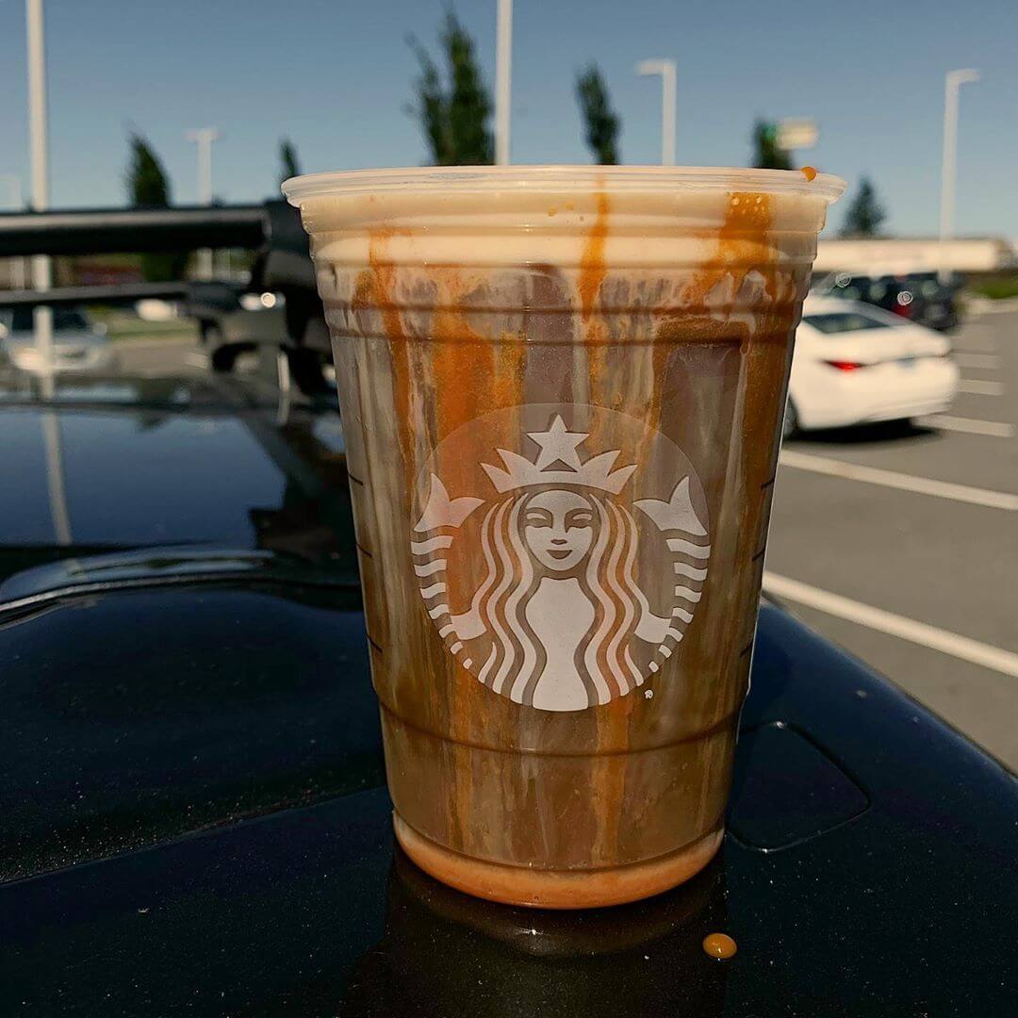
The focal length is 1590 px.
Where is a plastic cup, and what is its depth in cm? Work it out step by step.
Position in the image: (563, 497)
Edges: (558, 904), (563, 171)
Span in pixels = √((563 - 558)² + (904 - 171)²) = 733 px
True span ≈ 12.3 cm
Distance from the camera = focal length × true span / span in pixels = 1590 × 12.3 / 733 = 26.7 cm
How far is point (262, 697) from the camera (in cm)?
34.0
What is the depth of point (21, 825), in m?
0.29
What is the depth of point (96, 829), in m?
0.29
